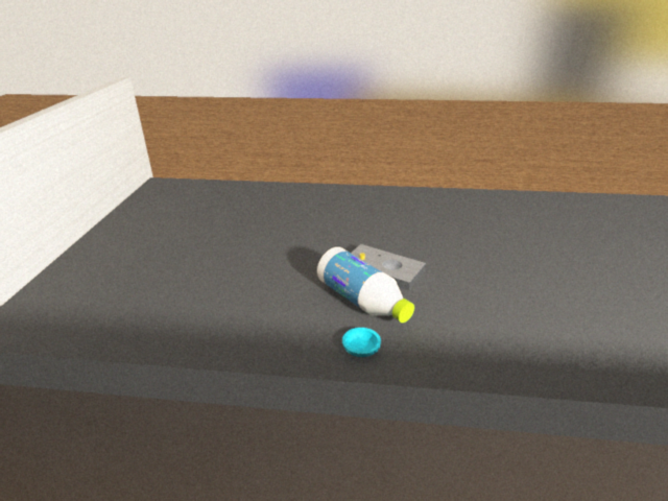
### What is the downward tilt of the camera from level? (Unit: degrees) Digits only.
31

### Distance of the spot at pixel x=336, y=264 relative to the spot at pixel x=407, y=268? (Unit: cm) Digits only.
13

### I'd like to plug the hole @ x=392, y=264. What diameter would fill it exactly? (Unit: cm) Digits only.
3

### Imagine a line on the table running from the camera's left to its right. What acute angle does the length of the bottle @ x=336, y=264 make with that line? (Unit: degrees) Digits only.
50

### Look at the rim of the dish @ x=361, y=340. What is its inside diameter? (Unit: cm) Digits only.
4

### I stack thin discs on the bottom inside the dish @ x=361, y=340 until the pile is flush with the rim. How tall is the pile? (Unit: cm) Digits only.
1

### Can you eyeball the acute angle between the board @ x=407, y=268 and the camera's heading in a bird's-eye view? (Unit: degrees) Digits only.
57

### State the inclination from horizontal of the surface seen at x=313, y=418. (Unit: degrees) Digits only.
88

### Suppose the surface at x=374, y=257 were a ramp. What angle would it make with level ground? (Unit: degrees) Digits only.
0

